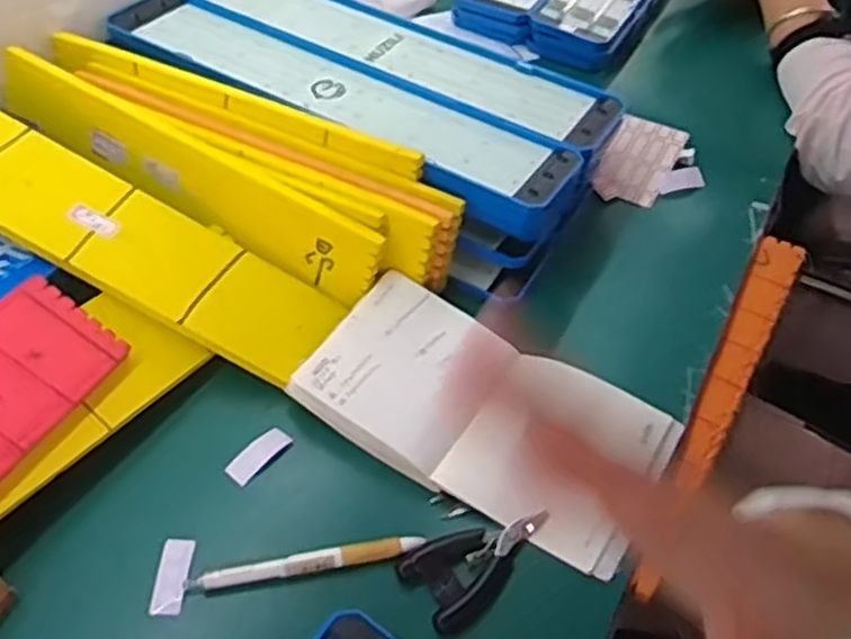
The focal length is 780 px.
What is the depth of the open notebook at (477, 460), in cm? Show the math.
Edges: (296, 369), (626, 545)
Actual size parallel to the image plane ≈ 25.5 cm
Apparent size = √((626 - 296)² + (545 - 369)²) = 374 px
Distance = focal length × actual size / apparent size = 780 × 25.5 / 374 = 53.2 cm
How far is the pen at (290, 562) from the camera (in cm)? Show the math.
Edges: (184, 585), (425, 541)
Actual size parallel to the image plane ≈ 14.9 cm
Apparent size = √((425 - 184)² + (585 - 541)²) = 245 px
Distance = focal length × actual size / apparent size = 780 × 14.9 / 245 = 47.4 cm
